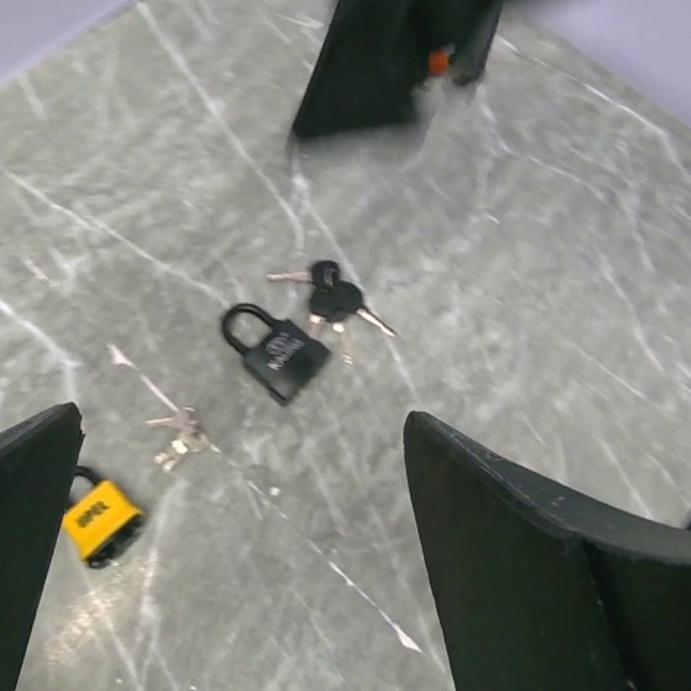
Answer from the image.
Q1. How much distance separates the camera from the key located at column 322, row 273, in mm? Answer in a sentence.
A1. Judging by eye, the key located at column 322, row 273 is 491 mm from the camera.

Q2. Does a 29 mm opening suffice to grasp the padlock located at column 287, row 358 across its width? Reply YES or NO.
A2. NO

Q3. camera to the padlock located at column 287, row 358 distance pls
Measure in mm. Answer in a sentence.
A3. From the lens, the padlock located at column 287, row 358 is about 442 mm away.

